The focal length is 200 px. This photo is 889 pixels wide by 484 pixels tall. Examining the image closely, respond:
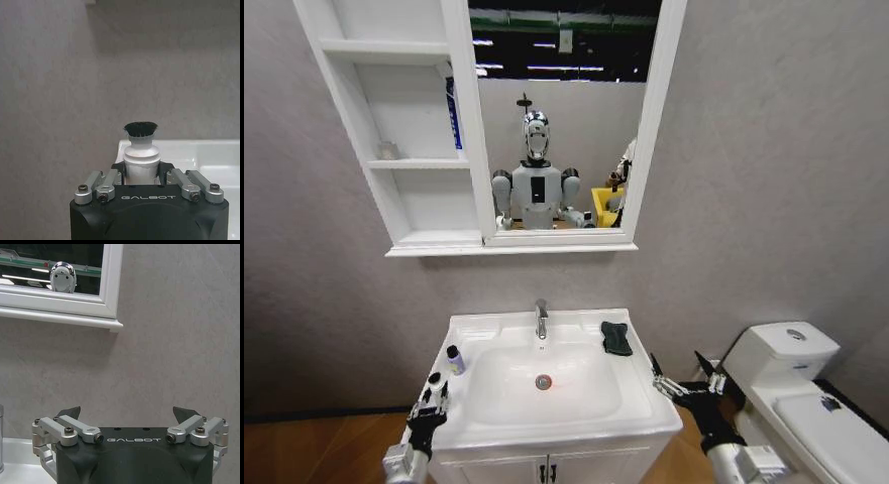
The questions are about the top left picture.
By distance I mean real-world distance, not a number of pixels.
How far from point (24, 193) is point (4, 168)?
3.94 inches

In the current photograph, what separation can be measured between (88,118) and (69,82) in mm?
107

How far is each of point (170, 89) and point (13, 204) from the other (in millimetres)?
610

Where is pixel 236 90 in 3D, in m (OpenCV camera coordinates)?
(0.293, -0.074, 0.478)

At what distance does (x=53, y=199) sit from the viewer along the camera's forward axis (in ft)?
2.06

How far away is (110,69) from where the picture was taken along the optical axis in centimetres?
50.4

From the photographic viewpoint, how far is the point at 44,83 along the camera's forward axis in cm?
53.7

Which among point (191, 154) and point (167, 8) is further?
point (191, 154)

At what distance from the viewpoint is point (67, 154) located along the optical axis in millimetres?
583

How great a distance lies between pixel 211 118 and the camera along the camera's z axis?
502mm

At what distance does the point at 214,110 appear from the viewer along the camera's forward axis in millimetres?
495

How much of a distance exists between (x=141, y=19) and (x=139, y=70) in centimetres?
11.7

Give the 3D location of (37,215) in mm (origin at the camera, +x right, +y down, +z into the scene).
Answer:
(-267, 310, 650)

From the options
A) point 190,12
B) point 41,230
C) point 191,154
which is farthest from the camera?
point 41,230

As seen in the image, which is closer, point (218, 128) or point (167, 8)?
point (167, 8)

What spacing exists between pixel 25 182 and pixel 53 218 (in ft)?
0.49

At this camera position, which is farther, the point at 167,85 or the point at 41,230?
the point at 41,230

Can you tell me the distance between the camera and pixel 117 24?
0.48 metres

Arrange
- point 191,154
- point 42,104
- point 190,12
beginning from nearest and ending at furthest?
point 190,12
point 191,154
point 42,104

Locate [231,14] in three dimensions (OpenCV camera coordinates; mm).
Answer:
(255, -242, 438)

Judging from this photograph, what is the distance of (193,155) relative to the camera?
49.7cm

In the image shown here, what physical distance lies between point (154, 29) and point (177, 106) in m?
0.20

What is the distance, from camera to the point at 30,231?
0.67 m
